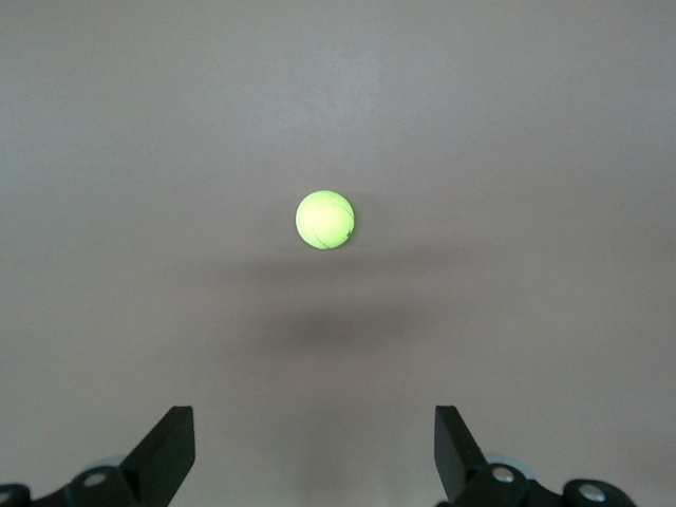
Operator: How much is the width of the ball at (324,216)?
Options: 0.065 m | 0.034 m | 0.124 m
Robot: 0.065 m
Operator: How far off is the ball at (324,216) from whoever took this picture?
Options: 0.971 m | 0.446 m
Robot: 0.446 m
